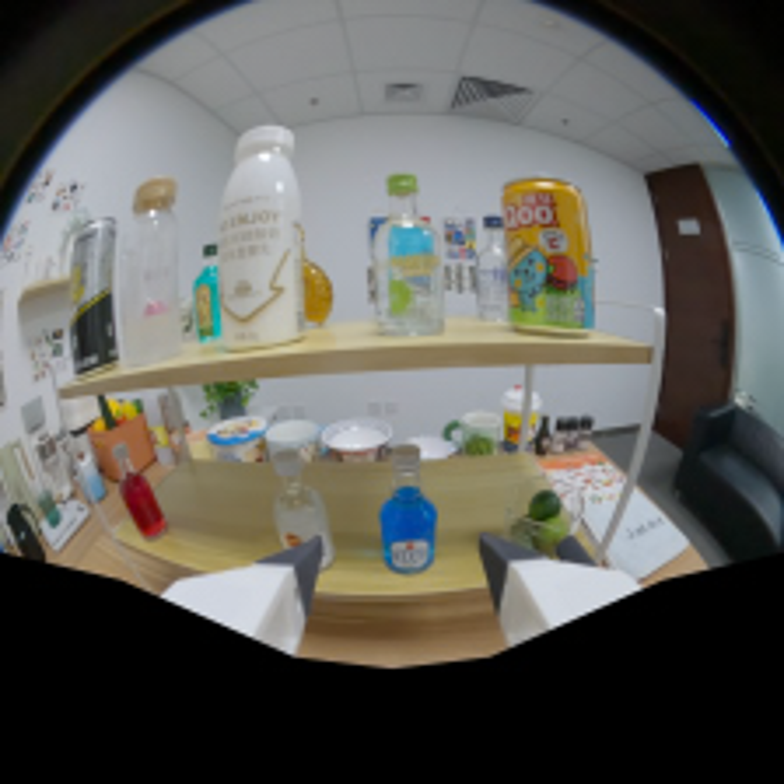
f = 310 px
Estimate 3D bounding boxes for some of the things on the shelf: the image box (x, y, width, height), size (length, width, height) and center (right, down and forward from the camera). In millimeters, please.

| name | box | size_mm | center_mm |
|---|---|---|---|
| blue liquid bottle | [378, 444, 60, 130] | [33, 29, 98] | [11, 89, 191] |

